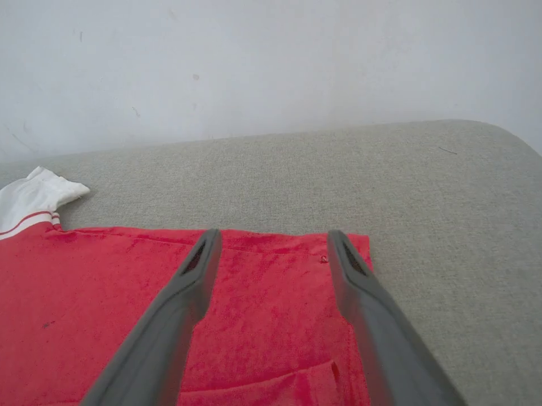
**Question:** Is the camera more than 24 cm away from the spot at [478, 371]?
**Answer:** no

**Question:** Depth estimate for the spot at [12, 318], please.
**Answer:** about 19.7 cm

**Question:** Work out how far the white wall at [276, 61] is from the spot at [503, 287].
**Answer:** about 39.7 cm

